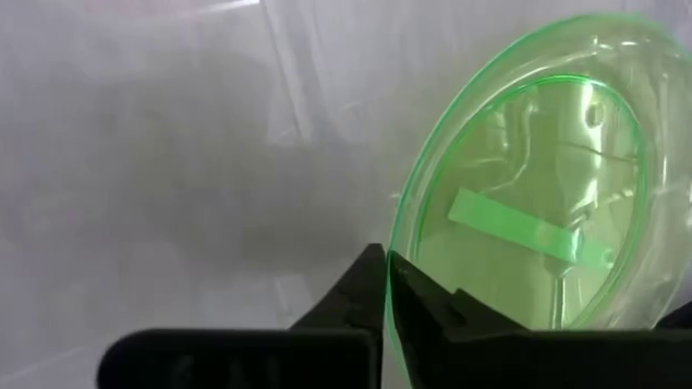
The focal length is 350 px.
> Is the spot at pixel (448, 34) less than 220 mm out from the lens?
yes
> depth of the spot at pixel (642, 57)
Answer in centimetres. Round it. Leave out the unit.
15
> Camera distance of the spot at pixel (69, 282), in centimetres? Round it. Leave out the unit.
10
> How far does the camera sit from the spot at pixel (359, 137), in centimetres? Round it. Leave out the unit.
12
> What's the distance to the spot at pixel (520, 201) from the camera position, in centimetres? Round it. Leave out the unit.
15
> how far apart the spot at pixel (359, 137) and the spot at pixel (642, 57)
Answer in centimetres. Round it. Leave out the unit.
14
